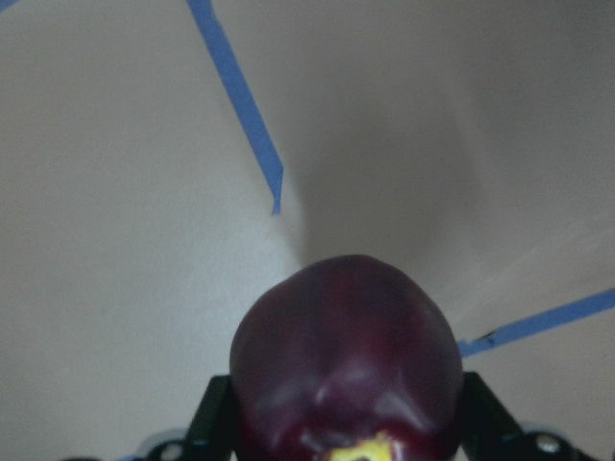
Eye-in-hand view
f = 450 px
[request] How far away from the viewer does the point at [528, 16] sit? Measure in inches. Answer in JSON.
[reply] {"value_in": 7.1}
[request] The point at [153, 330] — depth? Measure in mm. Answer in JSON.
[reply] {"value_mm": 236}
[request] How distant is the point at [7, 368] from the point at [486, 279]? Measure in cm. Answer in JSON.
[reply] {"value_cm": 26.4}
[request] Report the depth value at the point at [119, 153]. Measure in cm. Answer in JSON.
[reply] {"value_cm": 21.0}
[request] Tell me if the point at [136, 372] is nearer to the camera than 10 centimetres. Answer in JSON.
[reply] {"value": false}
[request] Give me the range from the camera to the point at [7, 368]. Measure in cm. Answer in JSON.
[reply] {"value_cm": 25.2}
